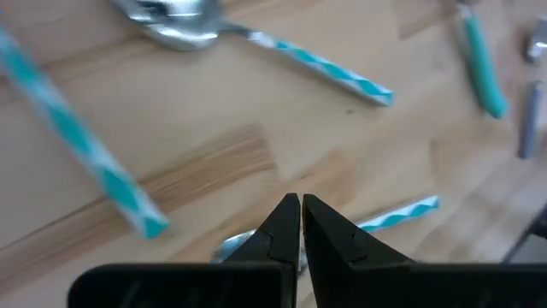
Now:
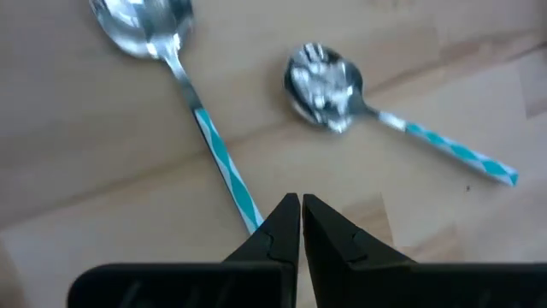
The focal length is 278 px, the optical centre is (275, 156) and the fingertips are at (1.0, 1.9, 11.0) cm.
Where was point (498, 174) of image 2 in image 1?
[375, 94]
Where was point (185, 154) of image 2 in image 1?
out of view
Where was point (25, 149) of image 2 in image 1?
out of view
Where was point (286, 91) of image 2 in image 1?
out of view
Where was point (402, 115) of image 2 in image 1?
[272, 32]
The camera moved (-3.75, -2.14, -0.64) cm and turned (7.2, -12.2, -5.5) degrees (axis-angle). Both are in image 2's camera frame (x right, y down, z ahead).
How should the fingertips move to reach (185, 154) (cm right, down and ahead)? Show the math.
In image 1: out of view, so can't triangulate
Depth by eye ≈ 12.5 cm
Right of the camera = (x − centre x) × depth / focal length = (185 − 275) × 12.5 / 278 = -4.0 cm
Down from the camera = (y − centre y) × depth / focal length = (154 − 156) × 12.5 / 278 = -0.1 cm
From the fingertips = (right, down, depth) − fingertips = (-4.0, -0.1, 12.5) − (1.0, 1.9, 11.0) = (-5.0, -2.0, 1.5) cm
Would closing now pinch that exact spot? no
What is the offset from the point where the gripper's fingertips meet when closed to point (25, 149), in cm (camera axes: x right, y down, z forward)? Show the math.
In image 1: out of view, so can't triangulate
Depth by eye ≈ 10.5 cm
Right of the camera ≈ -9.6 cm
Down from the camera ≈ -0.3 cm
From the fingertips = (right, down, depth) − fingertips = (-9.6, -0.3, 10.5) − (1.0, 1.9, 11.0) = (-10.6, -2.2, -0.5) cm
Would closing now pinch that exact spot? no
